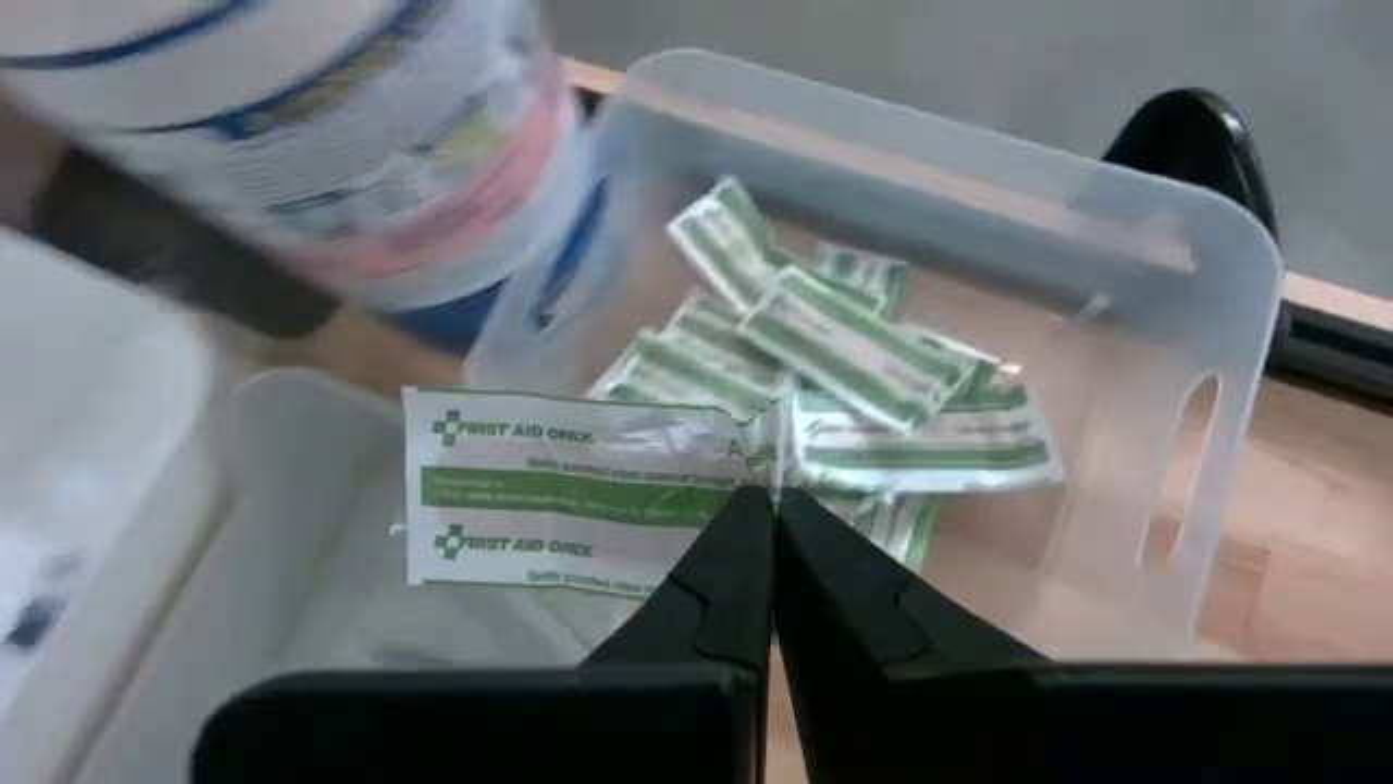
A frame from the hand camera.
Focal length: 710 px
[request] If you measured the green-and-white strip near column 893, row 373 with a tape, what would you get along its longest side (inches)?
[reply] 2.9 inches
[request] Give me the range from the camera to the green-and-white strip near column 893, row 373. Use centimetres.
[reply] 23.7 centimetres
